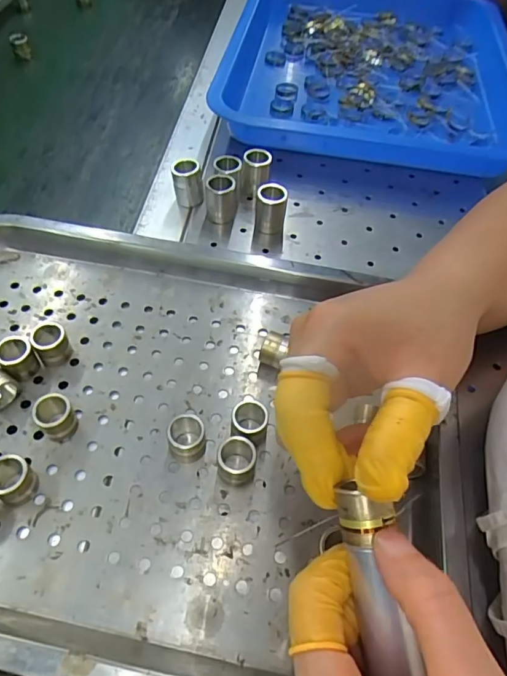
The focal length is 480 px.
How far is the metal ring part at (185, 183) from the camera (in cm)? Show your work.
Opposite edges: (184, 158), (193, 208)
Physical size: about 4.0 cm
Apparent size = sqrt((193 - 184)^2 + (208 - 158)^2) = 51 px
Depth = focal length * physical size / apparent size = 480 * 4.0 / 51 = 37.6 cm
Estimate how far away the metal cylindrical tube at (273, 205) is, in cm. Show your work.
Opposite edges: (273, 182), (266, 235)
Physical size: about 4.1 cm
Apparent size = sqrt((273 - 266)^2 + (235 - 182)^2) = 53 px
Depth = focal length * physical size / apparent size = 480 * 4.1 / 53 = 37.1 cm
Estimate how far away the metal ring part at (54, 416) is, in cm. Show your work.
Opposite edges: (42, 396), (67, 436)
Physical size: about 2.6 cm
Apparent size = sqrt((67 - 42)^2 + (436 - 396)^2) = 47 px
Depth = focal length * physical size / apparent size = 480 * 2.6 / 47 = 26.6 cm
